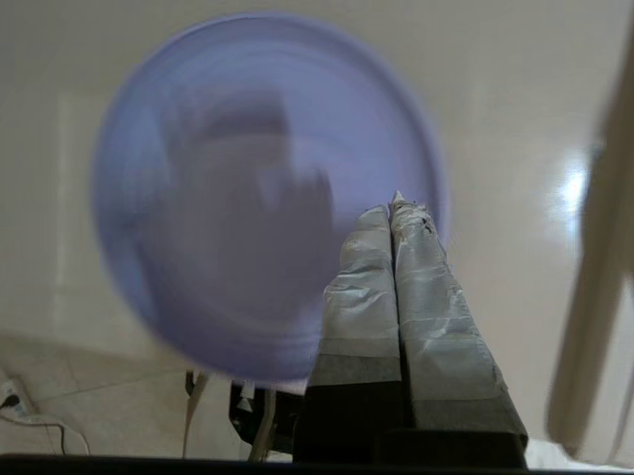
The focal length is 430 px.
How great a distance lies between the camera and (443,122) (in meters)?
0.219

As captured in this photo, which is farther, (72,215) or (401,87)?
(72,215)

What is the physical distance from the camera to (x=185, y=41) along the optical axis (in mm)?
233

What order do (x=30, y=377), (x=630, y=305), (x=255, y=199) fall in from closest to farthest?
(x=630, y=305) → (x=255, y=199) → (x=30, y=377)

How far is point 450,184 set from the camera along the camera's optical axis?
0.223 metres

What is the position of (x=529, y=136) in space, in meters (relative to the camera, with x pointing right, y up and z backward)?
(0.109, 0.052, -0.210)

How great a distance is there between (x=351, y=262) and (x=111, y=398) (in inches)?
57.64

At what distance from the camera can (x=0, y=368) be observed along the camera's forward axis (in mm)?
1440

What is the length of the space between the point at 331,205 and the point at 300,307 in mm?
63

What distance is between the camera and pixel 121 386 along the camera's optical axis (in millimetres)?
1319

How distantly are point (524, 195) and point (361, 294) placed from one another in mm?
157

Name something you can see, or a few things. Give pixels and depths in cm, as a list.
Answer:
- plate [261,198]: 24.9 cm

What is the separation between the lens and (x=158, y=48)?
24.6cm

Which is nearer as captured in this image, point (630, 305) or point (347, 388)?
point (347, 388)

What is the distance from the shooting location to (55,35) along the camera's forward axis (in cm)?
26.1

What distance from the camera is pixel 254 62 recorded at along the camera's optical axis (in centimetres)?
23.2

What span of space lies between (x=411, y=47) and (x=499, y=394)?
0.631 feet

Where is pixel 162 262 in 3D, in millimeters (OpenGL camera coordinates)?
(-94, -15, -269)
